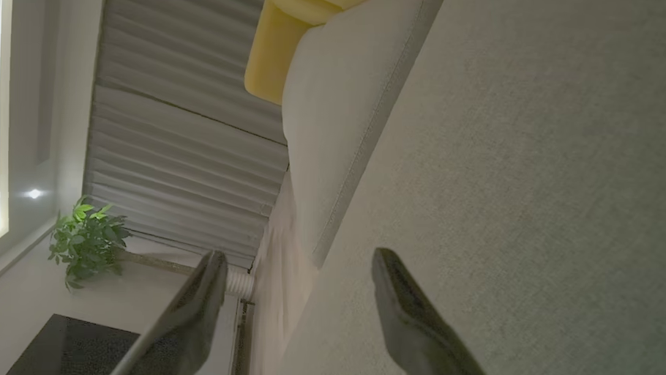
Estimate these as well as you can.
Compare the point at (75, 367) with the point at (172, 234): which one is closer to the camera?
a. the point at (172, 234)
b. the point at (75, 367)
b.
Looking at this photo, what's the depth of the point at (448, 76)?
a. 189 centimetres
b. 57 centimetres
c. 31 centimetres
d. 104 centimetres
c.
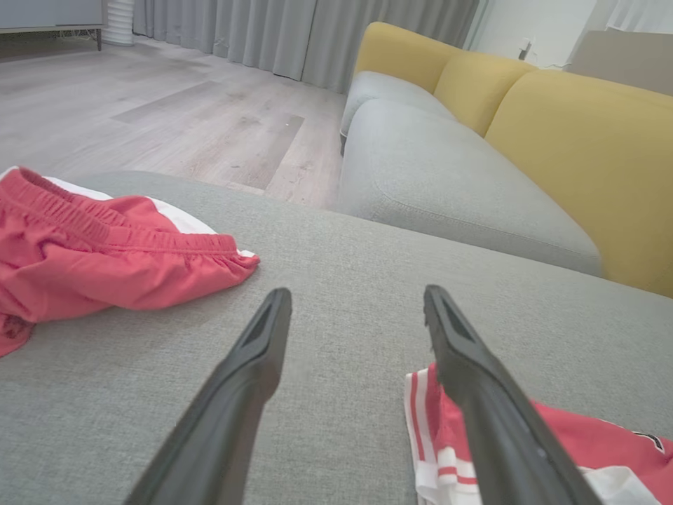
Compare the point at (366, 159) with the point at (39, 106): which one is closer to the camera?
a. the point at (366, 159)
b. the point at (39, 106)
a.
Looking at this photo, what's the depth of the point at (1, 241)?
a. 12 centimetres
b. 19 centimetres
b.
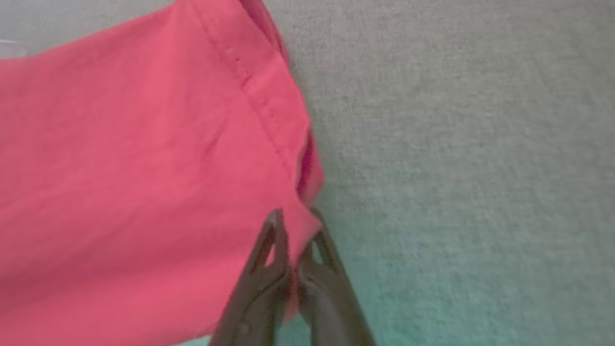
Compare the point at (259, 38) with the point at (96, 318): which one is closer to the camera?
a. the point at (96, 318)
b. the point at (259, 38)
a.
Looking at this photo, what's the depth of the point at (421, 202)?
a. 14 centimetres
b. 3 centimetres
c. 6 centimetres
a.
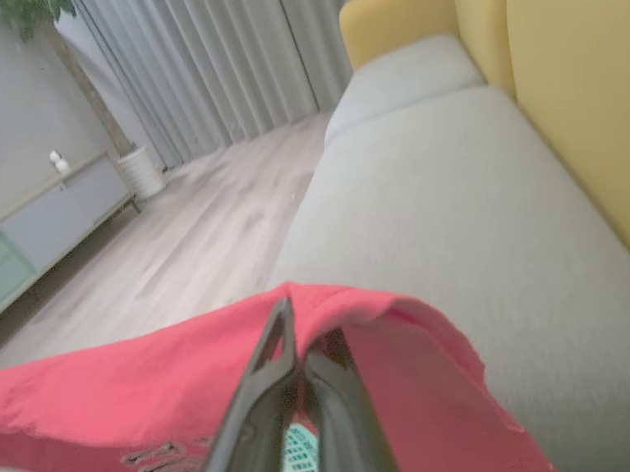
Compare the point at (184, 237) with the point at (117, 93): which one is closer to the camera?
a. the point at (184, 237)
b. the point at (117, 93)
a.
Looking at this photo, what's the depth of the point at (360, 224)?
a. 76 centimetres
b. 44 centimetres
a.
